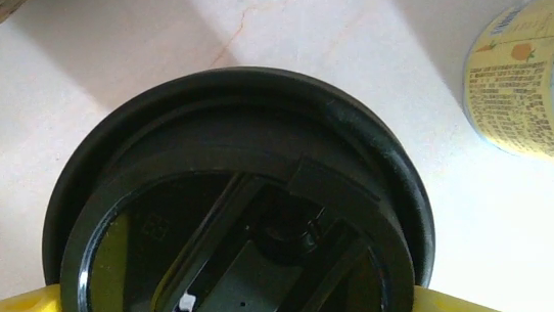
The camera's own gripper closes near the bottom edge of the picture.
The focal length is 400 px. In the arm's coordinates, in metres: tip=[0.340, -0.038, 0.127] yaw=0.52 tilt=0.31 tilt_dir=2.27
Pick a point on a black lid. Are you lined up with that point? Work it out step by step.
Black lid: at (238, 244)
Where the gripper would land: (236, 306)
Offset right in the image ≈ 0.001 m
Offset up in the image ≈ 0.018 m
Image right, in the arm's axes = (cos(yaw), sin(yaw)) = (cos(0.52), sin(0.52)) = (0.868, 0.497)
Image up, in the arm's axes = (-sin(yaw), cos(yaw)) = (-0.497, 0.868)
Move = offset right × image right + offset up × image up = 0.001 × (0.868, 0.497) + 0.018 × (-0.497, 0.868) = (-0.008, 0.016) m
Goal = tip + move = (0.340, -0.038) + (-0.008, 0.016) = (0.332, -0.022) m
Length of the move = √((-0.008)² + 0.016²) = 0.018 m
Lined up (within 0.02 m)? 0.018 < 0.02, so yes
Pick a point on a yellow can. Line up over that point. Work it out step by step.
Yellow can: at (519, 81)
Where the gripper would land: (236, 306)
Offset right in the image ≈ 0.101 m
Offset up in the image ≈ 0.054 m
Image right, in the arm's axes = (cos(yaw), sin(yaw)) = (cos(0.52), sin(0.52)) = (0.868, 0.497)
Image up, in the arm's axes = (-sin(yaw), cos(yaw)) = (-0.497, 0.868)
Move = offset right × image right + offset up × image up = 0.101 × (0.868, 0.497) + 0.054 × (-0.497, 0.868) = (0.061, 0.097) m
Goal = tip + move = (0.340, -0.038) + (0.061, 0.097) = (0.401, 0.059) m
Length of the move = √(0.061² + 0.097²) = 0.115 m
Lined up to begin with (within 0.02 m)? 0.115 ≥ 0.02, so no
